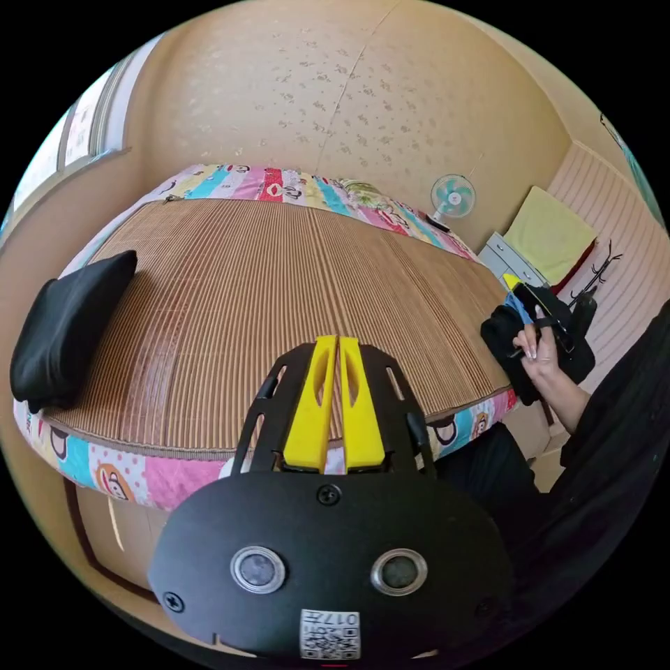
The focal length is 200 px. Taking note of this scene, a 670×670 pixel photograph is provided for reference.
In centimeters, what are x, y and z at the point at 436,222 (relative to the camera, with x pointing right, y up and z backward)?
(76.3, 93.2, -125.7)

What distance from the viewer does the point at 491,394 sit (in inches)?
15.01

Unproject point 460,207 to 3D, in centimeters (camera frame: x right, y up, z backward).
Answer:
(93.5, 103.0, -111.7)

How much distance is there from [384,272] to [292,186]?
30.39 inches

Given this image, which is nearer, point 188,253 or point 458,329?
point 188,253

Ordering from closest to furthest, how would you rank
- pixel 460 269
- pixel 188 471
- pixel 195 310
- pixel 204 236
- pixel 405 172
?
pixel 188 471 → pixel 195 310 → pixel 204 236 → pixel 460 269 → pixel 405 172

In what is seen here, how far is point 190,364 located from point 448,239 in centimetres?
157.3

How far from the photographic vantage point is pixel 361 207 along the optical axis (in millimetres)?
951

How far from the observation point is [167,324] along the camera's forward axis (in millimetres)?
245

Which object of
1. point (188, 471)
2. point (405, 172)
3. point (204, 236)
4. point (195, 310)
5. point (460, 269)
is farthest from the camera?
point (405, 172)

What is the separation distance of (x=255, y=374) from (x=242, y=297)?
154 mm

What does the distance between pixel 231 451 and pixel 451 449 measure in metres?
0.351

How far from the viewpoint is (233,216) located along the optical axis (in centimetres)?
48.8

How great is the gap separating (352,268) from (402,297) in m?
0.149

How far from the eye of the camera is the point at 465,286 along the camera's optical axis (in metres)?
0.718

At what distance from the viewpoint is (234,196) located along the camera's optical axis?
0.588 meters

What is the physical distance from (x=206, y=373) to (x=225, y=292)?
164mm

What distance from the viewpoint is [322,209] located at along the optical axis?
0.702 meters

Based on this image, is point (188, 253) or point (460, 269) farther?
point (460, 269)

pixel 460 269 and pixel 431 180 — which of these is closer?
pixel 460 269

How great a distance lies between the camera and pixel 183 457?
163mm

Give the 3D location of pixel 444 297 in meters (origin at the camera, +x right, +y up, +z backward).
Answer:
(0.339, 0.144, -0.570)

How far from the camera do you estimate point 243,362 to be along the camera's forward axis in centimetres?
25.8
